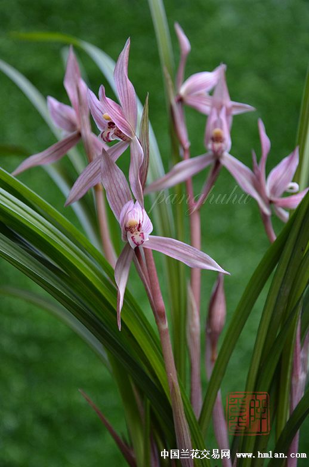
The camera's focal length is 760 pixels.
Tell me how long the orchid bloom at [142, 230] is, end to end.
2.1 inches
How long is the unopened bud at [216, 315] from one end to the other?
1.4 inches
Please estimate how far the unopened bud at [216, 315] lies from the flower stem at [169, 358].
2.2 inches
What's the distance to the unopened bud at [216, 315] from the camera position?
11.7 inches
